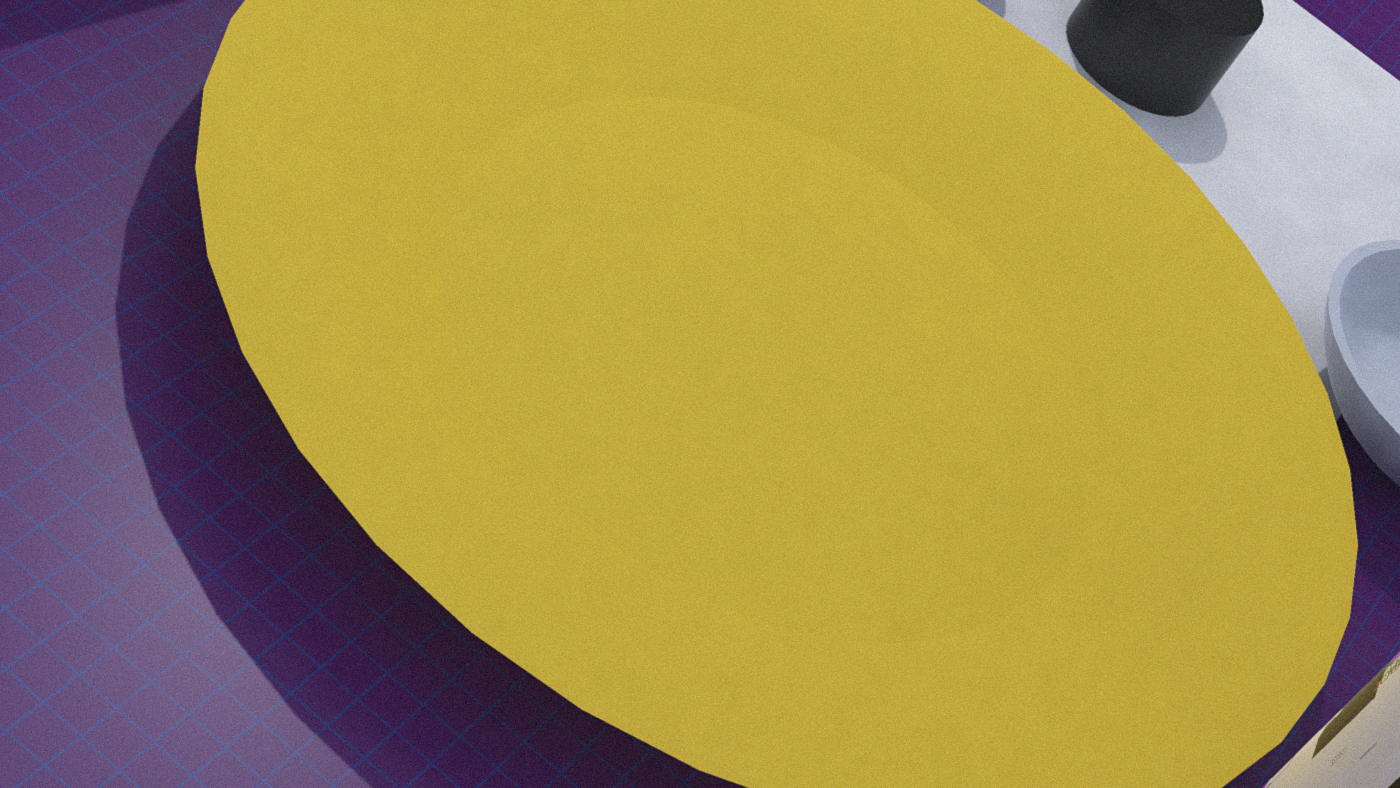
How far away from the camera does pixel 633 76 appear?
0.59m

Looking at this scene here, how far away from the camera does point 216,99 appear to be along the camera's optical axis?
1.647 feet

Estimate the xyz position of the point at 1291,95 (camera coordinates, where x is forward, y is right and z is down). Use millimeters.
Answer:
(710, 160, -81)

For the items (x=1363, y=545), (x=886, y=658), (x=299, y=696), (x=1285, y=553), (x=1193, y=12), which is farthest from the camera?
(x=1193, y=12)

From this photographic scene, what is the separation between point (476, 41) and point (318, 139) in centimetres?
6.0

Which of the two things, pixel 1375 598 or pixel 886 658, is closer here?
pixel 886 658

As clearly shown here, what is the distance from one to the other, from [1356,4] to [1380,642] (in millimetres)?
251

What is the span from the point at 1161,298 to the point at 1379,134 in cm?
14.8

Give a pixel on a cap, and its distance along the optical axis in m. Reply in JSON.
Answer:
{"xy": [1161, 48], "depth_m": 0.661}

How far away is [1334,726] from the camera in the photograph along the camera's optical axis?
0.47m

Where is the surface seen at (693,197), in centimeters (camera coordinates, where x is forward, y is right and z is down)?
(57.1, -0.1, -4.3)

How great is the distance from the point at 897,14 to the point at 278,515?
226mm

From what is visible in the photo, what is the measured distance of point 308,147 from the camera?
515 millimetres

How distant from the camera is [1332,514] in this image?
56.1cm

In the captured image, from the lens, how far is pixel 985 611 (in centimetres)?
52.4

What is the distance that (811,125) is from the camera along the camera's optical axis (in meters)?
0.60

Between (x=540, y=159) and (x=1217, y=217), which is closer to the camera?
(x=540, y=159)

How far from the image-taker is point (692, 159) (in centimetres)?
58.0
